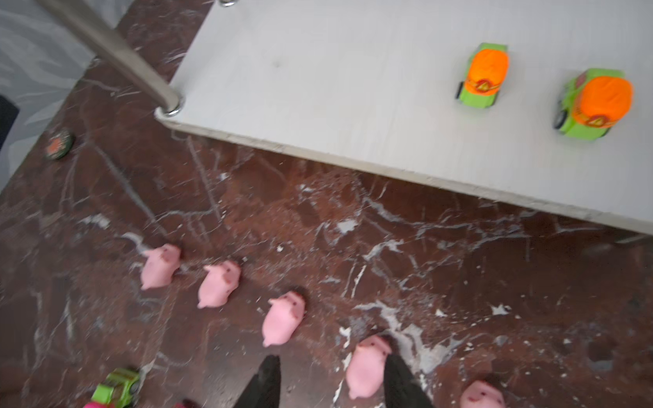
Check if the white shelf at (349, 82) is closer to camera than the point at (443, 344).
No.

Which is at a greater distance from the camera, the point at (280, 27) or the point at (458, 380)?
The point at (280, 27).

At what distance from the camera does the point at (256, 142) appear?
10.8in.

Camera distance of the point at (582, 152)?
7.8in.

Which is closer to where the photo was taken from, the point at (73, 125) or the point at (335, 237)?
The point at (335, 237).

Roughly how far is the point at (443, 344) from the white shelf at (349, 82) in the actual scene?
9.7in.

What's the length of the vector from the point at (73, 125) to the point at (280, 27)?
15.4in.

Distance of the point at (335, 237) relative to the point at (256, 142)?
4.9in.

